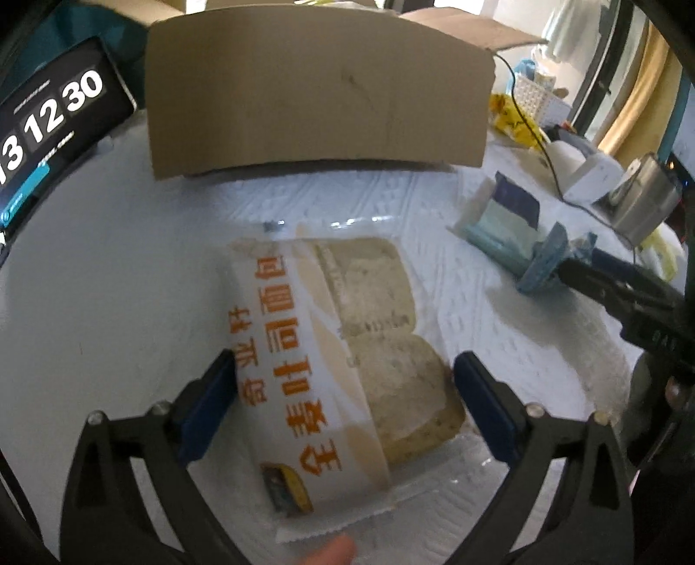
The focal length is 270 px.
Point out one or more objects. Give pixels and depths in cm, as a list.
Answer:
- bread pack (348, 348): 9.8 cm

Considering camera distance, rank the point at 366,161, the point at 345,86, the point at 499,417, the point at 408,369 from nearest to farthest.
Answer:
the point at 499,417
the point at 408,369
the point at 345,86
the point at 366,161

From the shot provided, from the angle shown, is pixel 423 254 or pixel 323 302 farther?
pixel 423 254

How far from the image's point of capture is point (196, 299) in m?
0.125

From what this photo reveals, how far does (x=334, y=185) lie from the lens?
0.619 feet

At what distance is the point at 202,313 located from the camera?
0.401 ft

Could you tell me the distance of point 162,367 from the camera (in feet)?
0.336

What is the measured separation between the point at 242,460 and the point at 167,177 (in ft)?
0.533

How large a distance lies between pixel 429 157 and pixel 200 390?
0.207m

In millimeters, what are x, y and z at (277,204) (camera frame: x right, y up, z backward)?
(-46, 51, -171)

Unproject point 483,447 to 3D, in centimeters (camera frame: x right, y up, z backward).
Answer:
(7.0, -8.5, -10.2)

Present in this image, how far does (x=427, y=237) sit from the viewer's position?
0.567ft

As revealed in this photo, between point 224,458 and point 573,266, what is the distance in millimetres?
216

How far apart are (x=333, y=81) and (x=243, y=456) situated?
0.669 ft

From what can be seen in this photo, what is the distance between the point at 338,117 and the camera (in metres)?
0.146

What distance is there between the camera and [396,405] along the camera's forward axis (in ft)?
0.305

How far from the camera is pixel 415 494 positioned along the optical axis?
0.088m

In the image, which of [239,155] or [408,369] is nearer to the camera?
[408,369]
